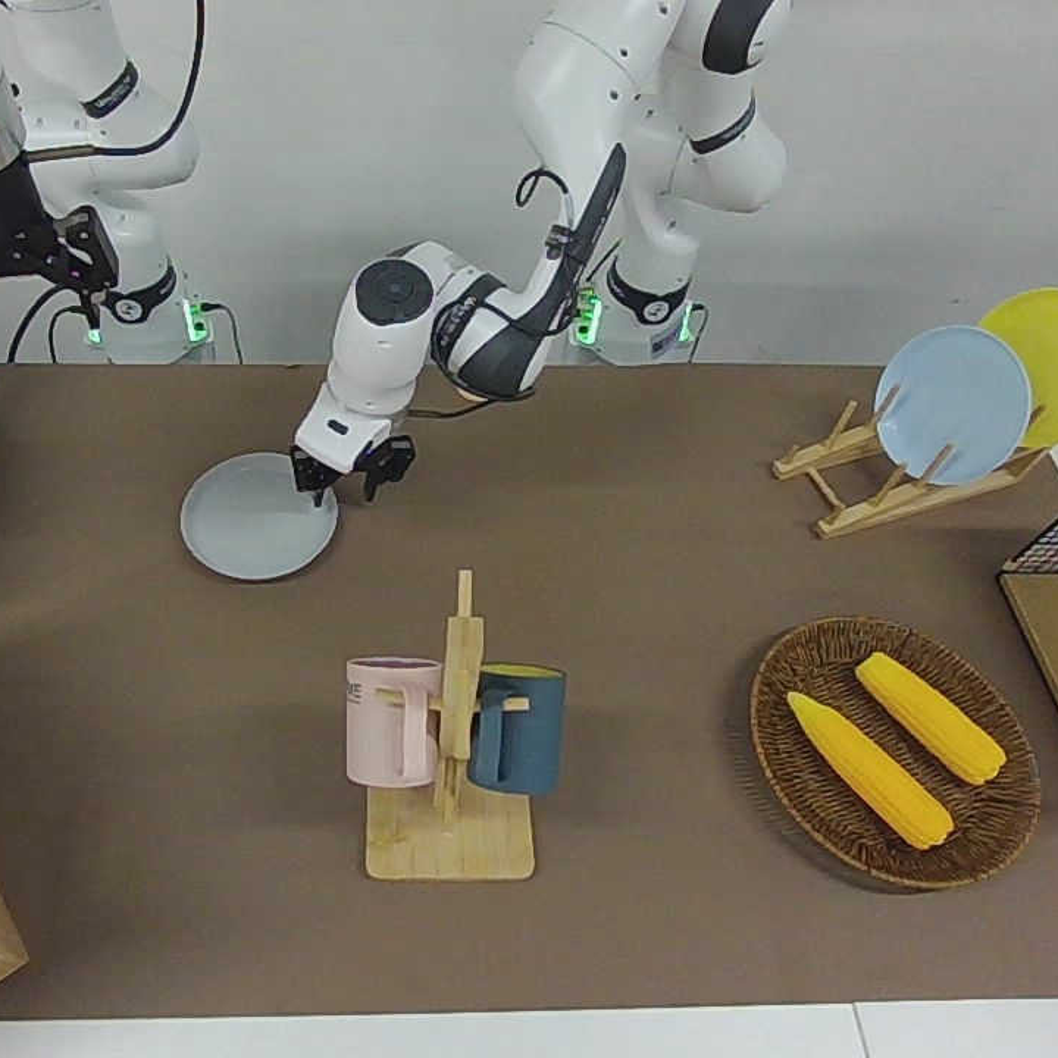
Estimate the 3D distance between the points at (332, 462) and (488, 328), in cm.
19.3
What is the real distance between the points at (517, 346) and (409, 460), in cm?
23.6
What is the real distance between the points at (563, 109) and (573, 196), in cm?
7.3
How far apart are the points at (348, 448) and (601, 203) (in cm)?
32.2
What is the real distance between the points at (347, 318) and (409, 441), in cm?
24.2
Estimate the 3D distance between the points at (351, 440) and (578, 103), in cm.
36.1
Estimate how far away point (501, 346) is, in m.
0.82
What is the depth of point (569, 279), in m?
0.82
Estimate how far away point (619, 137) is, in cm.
80.7
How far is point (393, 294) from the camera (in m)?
0.77
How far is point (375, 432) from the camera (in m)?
0.87
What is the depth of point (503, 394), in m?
0.86
